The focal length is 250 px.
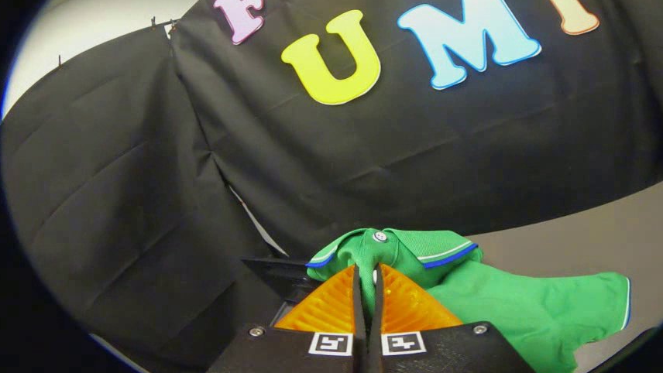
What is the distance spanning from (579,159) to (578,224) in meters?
0.612

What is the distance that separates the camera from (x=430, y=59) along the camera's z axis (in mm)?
616

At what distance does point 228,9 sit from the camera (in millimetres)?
741

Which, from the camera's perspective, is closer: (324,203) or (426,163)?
(426,163)

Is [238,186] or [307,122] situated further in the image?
[238,186]

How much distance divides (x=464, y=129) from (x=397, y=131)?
215 mm

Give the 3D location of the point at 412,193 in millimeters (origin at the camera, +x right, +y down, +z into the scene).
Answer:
(279, 33, 850)

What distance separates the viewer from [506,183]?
0.683 metres

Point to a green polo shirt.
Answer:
(529, 316)

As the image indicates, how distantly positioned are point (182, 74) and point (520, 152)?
138.3 centimetres

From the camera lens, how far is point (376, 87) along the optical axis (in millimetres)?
741

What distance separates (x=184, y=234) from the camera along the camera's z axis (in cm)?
85.3

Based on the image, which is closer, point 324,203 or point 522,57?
point 522,57

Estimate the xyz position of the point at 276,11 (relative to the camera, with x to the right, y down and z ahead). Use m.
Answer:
(-0.243, -0.721, 0.706)

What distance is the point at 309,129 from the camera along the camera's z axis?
0.888m

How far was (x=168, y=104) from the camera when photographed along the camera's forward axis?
0.878 metres

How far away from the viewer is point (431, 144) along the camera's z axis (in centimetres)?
74.9

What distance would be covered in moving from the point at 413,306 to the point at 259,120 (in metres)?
0.948
